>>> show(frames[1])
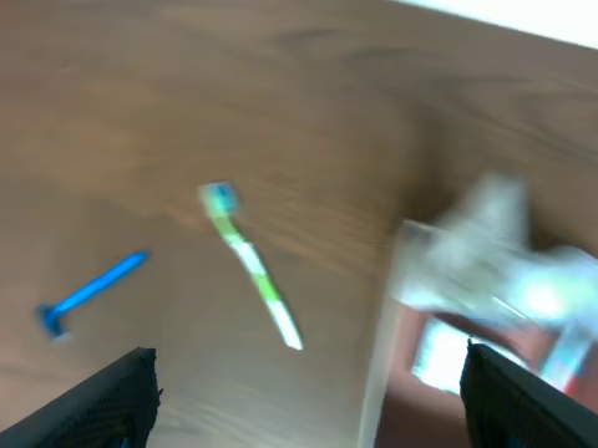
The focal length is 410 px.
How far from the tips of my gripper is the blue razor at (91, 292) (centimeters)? 38.4 centimetres
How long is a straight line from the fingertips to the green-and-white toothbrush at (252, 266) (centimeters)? 32.5 centimetres
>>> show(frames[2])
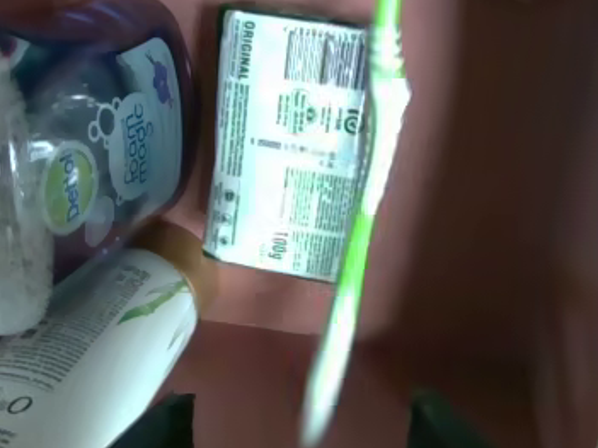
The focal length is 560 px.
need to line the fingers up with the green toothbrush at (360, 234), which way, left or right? right
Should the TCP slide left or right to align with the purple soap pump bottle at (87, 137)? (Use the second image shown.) left
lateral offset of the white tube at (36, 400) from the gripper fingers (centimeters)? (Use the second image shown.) left 6.4 centimetres
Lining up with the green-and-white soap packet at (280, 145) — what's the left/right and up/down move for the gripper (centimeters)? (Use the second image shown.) left 0.1 centimetres, then up 1.6 centimetres
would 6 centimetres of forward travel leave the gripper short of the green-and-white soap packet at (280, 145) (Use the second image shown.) yes
